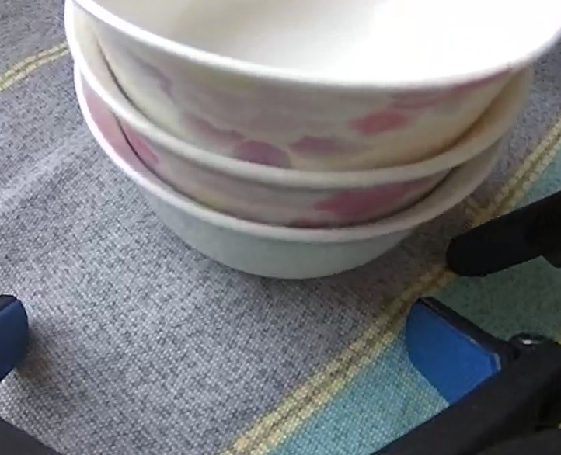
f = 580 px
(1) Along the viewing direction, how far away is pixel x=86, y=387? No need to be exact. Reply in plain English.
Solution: The camera sees pixel x=86, y=387 at a depth of 14 cm.
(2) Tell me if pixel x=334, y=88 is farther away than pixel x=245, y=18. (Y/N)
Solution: N
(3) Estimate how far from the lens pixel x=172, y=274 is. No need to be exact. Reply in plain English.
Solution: Measured from the camera, pixel x=172, y=274 is 16 cm away.
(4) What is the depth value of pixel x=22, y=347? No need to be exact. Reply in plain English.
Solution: Pixel x=22, y=347 has a depth from the camera of 13 cm.
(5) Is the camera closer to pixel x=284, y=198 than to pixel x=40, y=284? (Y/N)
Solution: Y
